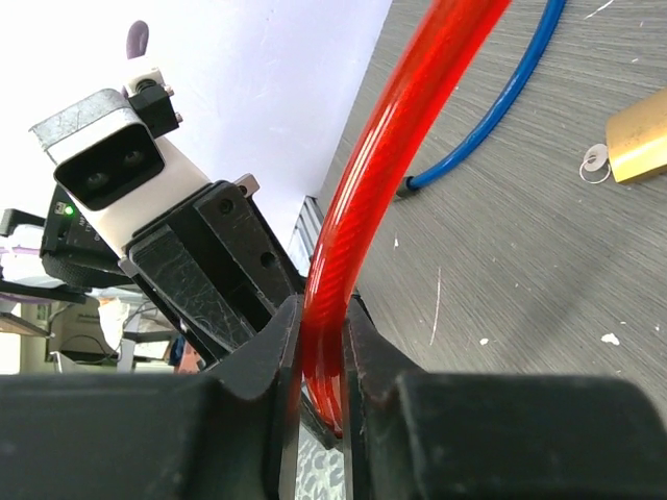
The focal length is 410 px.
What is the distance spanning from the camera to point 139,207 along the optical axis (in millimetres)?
199

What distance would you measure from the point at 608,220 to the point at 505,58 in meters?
0.201

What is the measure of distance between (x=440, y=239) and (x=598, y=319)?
18.6 cm

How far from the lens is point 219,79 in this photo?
0.711 meters

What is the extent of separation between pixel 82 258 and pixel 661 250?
13.48 inches

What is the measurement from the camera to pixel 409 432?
0.120 ft

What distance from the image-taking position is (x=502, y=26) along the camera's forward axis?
395 millimetres

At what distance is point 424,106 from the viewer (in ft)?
0.266

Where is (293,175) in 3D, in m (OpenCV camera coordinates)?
(-0.071, -0.162, 0.839)

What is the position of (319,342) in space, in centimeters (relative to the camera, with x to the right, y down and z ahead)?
(-0.2, 2.5, 11.7)

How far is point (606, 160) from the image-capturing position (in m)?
0.265

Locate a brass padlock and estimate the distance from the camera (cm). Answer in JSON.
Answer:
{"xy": [641, 141], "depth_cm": 23.9}

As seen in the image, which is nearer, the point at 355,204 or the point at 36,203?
the point at 355,204

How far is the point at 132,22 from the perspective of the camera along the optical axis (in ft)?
2.086

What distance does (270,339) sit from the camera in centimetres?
10.0

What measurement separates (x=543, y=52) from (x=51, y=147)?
1.204 ft

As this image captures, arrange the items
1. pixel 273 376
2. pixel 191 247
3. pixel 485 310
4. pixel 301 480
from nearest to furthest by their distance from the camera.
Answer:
pixel 273 376, pixel 191 247, pixel 485 310, pixel 301 480

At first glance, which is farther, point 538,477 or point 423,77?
point 423,77
